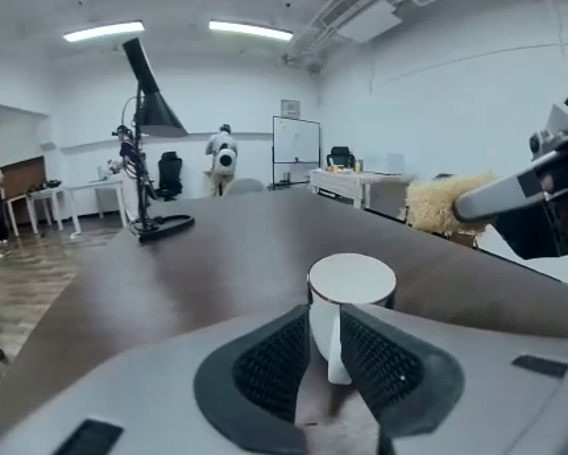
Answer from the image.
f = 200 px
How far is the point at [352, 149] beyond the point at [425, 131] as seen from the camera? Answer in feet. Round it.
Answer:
The point at [352, 149] is farther by 5 ft.
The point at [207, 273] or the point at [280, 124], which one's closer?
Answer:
It's the point at [207, 273].
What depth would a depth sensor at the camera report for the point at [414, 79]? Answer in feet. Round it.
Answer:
Maybe 6 ft.
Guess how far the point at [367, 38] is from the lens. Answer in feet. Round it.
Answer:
Roughly 7 ft.
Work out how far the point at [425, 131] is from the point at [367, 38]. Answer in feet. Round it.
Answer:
approx 6 ft
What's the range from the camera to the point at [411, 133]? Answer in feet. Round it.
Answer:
It's 7 ft away.
